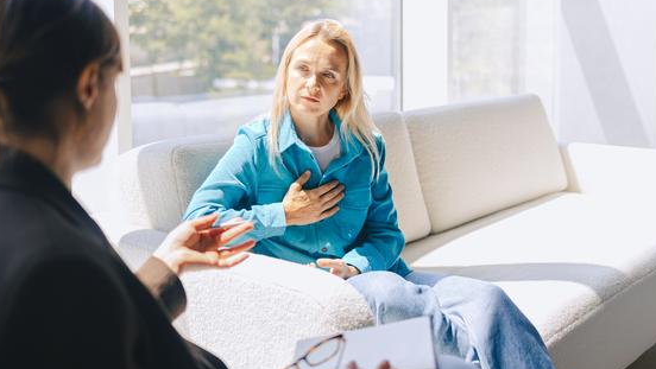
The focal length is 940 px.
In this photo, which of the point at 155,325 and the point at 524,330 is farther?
the point at 524,330

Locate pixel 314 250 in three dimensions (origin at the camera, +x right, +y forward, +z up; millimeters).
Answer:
(-34, 2319, -165)

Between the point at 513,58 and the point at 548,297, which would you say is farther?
the point at 513,58

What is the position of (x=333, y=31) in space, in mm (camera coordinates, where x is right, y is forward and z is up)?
(13, 2315, 379)

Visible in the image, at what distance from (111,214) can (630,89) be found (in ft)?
10.9

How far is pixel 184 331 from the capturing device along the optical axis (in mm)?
2138

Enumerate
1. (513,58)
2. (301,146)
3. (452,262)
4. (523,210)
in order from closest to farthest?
1. (301,146)
2. (452,262)
3. (523,210)
4. (513,58)

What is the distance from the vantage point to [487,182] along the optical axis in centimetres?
343

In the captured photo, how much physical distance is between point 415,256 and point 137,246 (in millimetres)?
994

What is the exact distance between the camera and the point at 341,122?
239cm

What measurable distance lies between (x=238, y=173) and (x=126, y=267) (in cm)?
121

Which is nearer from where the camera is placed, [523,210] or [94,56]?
[94,56]

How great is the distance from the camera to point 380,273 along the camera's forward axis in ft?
7.17

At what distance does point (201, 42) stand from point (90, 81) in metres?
2.89

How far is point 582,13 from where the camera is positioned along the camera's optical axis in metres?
5.05

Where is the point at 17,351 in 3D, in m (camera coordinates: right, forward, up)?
(-0.30, 0.89, -0.16)

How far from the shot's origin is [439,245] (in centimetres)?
302

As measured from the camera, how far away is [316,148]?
235 centimetres

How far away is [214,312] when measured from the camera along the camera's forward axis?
2.01 meters

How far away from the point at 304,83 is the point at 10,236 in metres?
1.42

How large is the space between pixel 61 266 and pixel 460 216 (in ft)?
8.20

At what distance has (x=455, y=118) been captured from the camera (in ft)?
11.1

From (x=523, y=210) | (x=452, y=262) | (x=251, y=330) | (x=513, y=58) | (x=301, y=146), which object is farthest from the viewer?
(x=513, y=58)
